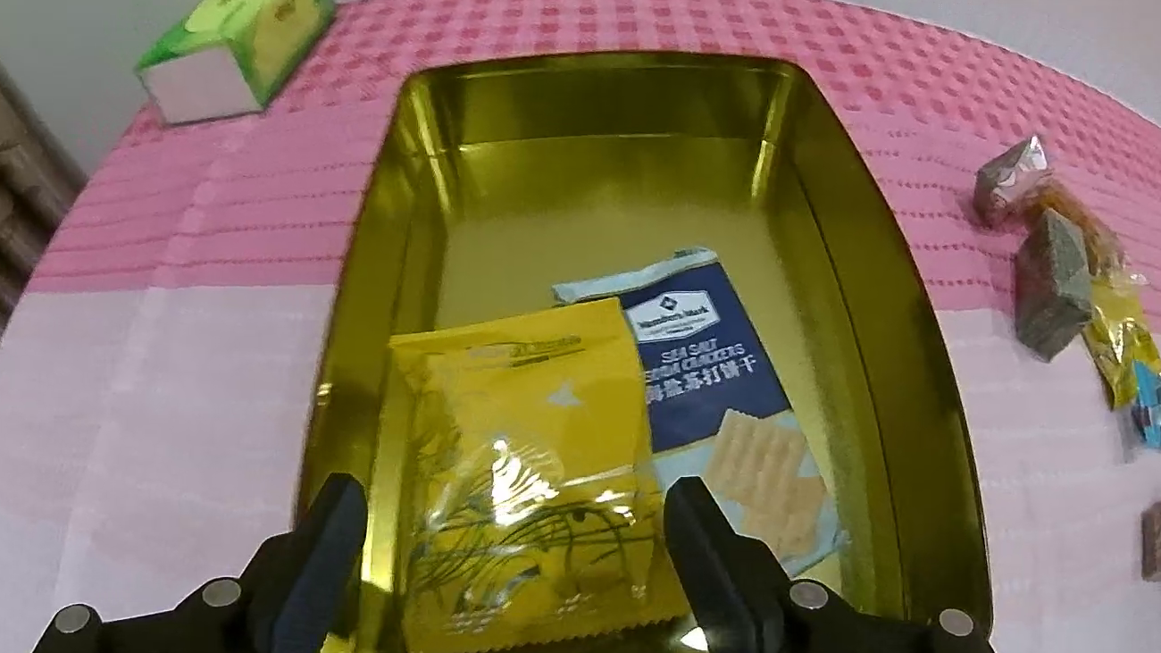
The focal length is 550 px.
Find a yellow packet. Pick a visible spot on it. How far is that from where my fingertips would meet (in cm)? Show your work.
Where the fingertips would meet: at (509, 481), depth ≈ 13.1 cm
Yellow packet: at (532, 493), depth ≈ 12.8 cm
Forward = object depth - fingertip depth = 12.8 - 13.1 = -0.3 cm
Right of the fingertips ≈ 0.5 cm
Down from the fingertips ≈ 0.2 cm
Distance = √(forward² + right² + down²) = √((-0.3)² + 0.5² + 0.2²) = 0.6 cm
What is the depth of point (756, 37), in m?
0.289
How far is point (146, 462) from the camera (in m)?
0.189
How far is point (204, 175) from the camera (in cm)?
28.2
